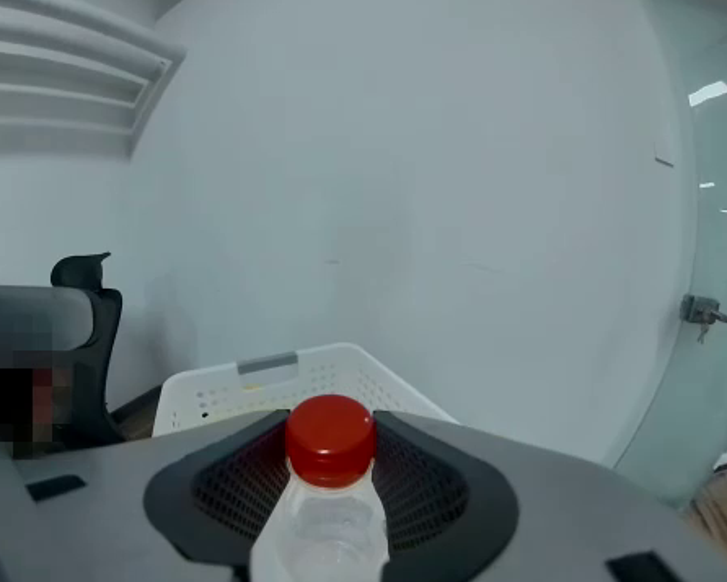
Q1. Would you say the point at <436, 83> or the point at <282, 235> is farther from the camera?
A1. point at <282, 235>

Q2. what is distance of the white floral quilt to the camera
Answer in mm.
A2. Not visible.

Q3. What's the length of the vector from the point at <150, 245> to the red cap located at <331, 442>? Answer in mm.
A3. 1442

